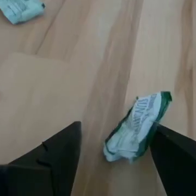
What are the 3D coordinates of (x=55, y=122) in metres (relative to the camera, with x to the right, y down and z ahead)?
(-0.026, 0.015, 0.110)

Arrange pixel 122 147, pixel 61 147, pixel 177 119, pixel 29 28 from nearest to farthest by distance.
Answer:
pixel 61 147, pixel 122 147, pixel 177 119, pixel 29 28

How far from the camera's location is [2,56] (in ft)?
0.410

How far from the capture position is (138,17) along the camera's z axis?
15.0cm

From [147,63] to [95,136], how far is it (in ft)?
0.220

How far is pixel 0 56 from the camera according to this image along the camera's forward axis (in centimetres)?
12.5

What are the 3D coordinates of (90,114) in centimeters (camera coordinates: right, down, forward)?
(-0.5, 1.1, 11.3)

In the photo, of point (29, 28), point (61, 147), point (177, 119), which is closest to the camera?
point (61, 147)

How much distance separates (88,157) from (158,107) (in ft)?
0.159

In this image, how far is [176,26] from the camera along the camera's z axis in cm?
14.9

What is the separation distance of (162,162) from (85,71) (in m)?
0.075

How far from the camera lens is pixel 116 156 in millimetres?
96

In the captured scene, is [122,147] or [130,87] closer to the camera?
[122,147]

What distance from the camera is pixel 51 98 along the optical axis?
0.379 ft

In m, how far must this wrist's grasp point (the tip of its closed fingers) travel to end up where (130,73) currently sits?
0.043

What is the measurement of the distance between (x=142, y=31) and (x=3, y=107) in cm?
11.8

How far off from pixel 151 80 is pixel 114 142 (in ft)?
0.182

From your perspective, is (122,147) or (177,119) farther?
(177,119)

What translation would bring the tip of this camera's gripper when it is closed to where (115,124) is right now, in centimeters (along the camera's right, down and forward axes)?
(0.2, -0.2, 0.2)

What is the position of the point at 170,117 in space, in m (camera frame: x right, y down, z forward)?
(0.047, 0.013, 0.115)

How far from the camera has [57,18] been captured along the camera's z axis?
14.4cm

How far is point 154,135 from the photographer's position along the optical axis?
9.4 centimetres

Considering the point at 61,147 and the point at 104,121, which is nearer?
the point at 61,147

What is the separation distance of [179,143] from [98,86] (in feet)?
0.209

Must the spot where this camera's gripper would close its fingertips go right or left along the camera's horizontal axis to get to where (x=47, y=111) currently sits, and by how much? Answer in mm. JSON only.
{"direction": "left", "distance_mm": 42}

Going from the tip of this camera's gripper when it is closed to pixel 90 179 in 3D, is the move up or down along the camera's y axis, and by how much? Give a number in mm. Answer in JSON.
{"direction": "down", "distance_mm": 27}

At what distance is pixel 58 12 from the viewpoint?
0.481 feet
